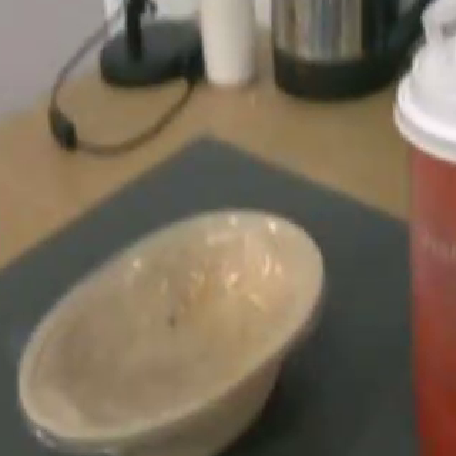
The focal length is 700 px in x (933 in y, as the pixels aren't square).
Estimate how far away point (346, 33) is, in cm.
78.8
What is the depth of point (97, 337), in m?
0.471
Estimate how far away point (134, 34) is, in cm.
94.6
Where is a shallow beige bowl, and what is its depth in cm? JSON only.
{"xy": [148, 366], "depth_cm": 48.6}
